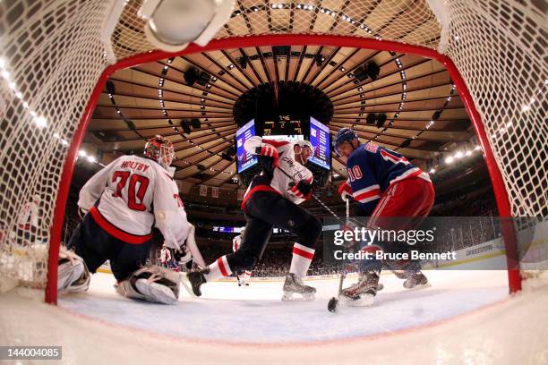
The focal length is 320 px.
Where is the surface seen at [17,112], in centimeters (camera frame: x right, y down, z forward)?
(-95, -26, 119)

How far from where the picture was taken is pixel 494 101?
1.48 meters

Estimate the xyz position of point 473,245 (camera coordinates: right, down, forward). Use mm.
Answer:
(3834, 1215, 6160)

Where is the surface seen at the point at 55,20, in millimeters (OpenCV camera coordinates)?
(-748, -555, 1094)

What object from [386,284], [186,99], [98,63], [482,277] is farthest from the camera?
[186,99]

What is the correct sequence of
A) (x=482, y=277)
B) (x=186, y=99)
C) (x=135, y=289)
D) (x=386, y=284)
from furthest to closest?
(x=186, y=99) > (x=386, y=284) > (x=482, y=277) > (x=135, y=289)

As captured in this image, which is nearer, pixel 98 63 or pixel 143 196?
pixel 98 63

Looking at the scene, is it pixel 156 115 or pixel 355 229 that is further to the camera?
pixel 156 115

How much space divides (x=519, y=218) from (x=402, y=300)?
77 centimetres

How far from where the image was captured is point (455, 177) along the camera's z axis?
1308 centimetres

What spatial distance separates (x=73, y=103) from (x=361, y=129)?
9.12 meters

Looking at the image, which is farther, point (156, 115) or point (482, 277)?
point (156, 115)

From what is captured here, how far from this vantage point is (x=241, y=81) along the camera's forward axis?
24.4 ft

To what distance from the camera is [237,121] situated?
8.34 metres

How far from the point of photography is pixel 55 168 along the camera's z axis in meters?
1.36

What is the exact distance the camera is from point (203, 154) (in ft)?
37.1

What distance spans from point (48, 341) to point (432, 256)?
3496mm

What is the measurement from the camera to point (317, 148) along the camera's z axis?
717 centimetres

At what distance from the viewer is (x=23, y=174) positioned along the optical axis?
4.27 feet

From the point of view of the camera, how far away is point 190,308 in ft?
5.96

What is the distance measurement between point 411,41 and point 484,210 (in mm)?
11405

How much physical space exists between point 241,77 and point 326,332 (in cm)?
694

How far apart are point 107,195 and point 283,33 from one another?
1.46 m
